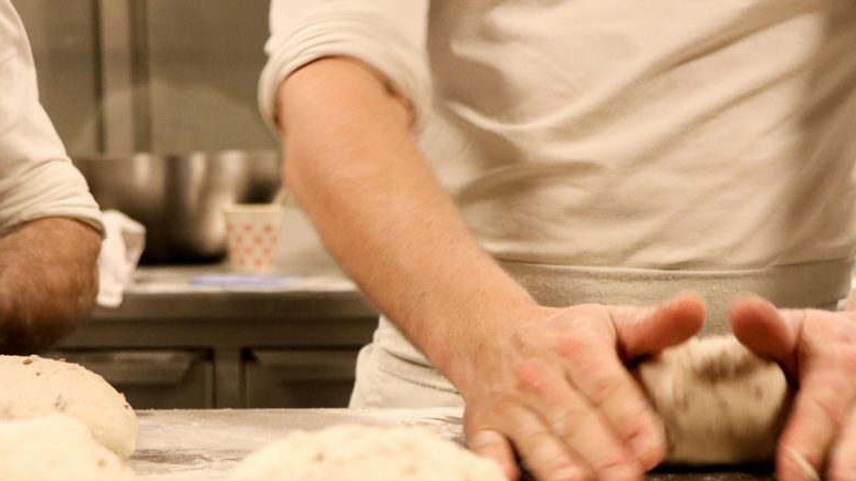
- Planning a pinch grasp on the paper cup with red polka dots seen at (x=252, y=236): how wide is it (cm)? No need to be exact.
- 7 cm
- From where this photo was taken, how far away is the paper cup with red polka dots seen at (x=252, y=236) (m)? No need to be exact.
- 2.51 m
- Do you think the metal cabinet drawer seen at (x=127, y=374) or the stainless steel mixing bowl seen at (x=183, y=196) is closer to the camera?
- the metal cabinet drawer
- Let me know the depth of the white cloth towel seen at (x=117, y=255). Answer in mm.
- 2317 mm
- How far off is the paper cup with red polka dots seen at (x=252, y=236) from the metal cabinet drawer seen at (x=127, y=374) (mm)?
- 356 mm
